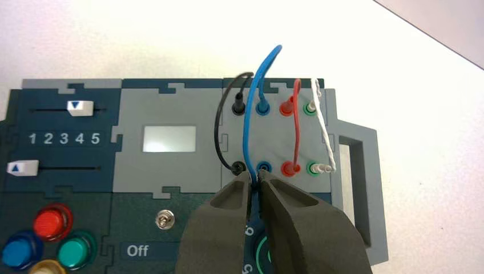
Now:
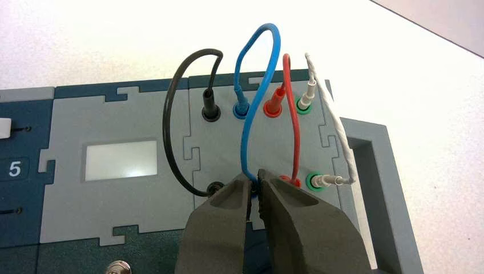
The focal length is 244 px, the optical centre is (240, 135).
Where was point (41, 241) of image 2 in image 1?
[114, 190]
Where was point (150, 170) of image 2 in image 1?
[190, 148]
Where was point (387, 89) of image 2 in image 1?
[391, 95]
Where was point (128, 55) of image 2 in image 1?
[170, 48]
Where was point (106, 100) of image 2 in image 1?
[160, 92]
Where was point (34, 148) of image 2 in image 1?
[108, 124]
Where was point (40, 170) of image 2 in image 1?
[112, 141]
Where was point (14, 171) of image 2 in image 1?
[95, 140]
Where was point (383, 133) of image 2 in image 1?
[373, 136]
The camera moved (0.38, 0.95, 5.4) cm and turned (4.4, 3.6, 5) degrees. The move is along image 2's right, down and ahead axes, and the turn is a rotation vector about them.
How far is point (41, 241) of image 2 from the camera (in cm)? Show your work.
Same point in image 1: (114, 190)
Lens distortion: small
Corrected for the turn = (114, 190) rotated by (-4.4, -3.6, -5) degrees = (97, 225)
Parallax in x = 97 − 41 = 56 px
Pixels from centre = 97 − 240 = -143 px
Depth = (focal length × move right − pixels from centre × move ahead) / parallax = (244 × 0.38 − (-143) × 5.4) / 56 = (92.72 − (-772.2)) / 56 = 864.92 / 56 = 15.4 cm
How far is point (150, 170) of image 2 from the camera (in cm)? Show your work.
Same point in image 1: (190, 148)
Lens distortion: small
Corrected for the turn = (190, 148) rotated by (-4.4, -3.6, -5) degrees = (176, 172)
Parallax in x = 176 − 150 = 26 px
Pixels from centre = 176 − 240 = -64 px
Depth = (focal length × move right − pixels from centre × move ahead) / parallax = (244 × 0.38 − (-64) × 5.4) / 26 = (92.72 − (-345.6)) / 26 = 438.32 / 26 = 16.9 cm
